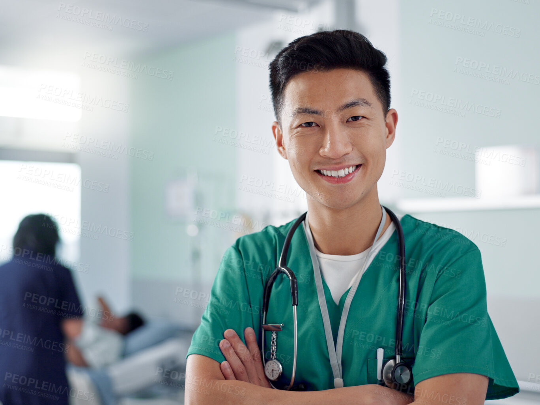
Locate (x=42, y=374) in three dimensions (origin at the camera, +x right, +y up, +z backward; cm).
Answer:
(-103, -78, -267)

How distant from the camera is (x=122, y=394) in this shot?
3787 millimetres

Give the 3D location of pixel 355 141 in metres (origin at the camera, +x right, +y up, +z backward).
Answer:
(0.17, 0.12, -1.14)

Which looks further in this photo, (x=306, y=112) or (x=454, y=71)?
(x=454, y=71)

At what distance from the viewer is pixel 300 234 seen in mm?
1300

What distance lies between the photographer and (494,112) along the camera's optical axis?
2.81 meters

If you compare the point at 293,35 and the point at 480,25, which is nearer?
the point at 480,25

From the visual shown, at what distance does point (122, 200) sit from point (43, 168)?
29.0 inches

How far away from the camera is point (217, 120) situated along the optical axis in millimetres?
4620

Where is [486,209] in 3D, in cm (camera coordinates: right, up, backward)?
(107, -3, -286)

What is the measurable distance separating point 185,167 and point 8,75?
1581 millimetres

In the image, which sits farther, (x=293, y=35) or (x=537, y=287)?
(x=293, y=35)

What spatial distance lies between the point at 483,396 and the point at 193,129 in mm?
3995

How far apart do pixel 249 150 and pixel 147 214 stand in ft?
4.40

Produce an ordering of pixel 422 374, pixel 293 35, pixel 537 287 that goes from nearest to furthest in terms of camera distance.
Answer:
pixel 422 374 → pixel 537 287 → pixel 293 35

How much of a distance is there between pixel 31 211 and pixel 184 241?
4.23 ft

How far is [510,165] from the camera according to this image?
9.01 feet

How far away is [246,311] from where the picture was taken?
1.23 meters

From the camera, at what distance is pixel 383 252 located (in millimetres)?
1211

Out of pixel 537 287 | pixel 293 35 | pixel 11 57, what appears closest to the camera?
pixel 537 287

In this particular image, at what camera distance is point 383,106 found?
1.21 meters

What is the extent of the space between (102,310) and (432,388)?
13.6 feet

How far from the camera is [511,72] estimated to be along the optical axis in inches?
108
